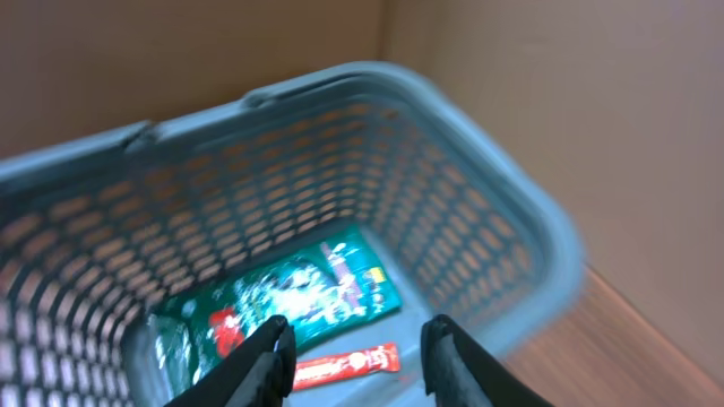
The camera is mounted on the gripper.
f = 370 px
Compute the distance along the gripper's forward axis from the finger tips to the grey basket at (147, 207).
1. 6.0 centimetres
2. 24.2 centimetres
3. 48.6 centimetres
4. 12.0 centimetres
2. 24.2 centimetres
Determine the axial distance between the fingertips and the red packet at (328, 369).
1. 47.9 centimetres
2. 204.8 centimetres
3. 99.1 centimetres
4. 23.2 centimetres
4. 23.2 centimetres
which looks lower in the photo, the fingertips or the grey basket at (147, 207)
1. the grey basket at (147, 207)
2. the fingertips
2. the fingertips
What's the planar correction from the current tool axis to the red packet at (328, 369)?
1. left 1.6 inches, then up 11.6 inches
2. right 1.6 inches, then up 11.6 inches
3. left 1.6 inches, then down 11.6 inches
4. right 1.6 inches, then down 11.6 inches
3. left 1.6 inches, then down 11.6 inches
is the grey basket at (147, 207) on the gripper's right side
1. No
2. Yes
1. No
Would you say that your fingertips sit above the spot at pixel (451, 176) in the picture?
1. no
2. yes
1. no
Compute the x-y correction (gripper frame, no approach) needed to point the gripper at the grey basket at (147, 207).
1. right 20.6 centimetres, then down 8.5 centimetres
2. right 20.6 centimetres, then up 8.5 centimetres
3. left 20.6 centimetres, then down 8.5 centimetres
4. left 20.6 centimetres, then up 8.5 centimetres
3. left 20.6 centimetres, then down 8.5 centimetres
